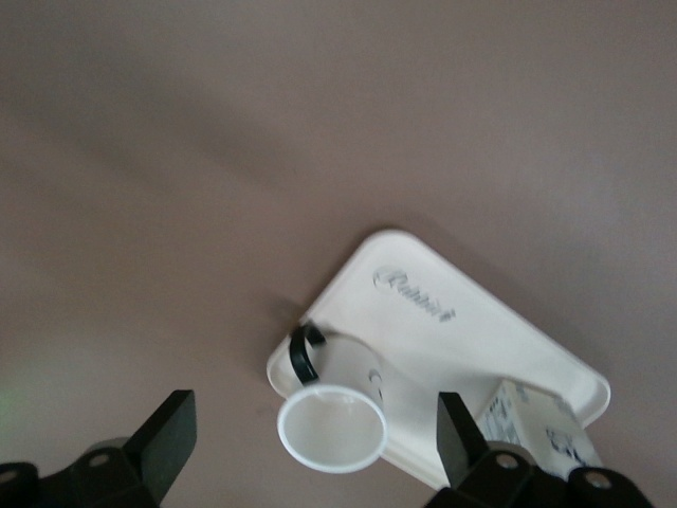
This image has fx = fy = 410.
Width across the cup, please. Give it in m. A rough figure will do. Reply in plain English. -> Close to 0.07m.
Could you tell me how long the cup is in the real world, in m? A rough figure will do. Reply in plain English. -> around 0.12m
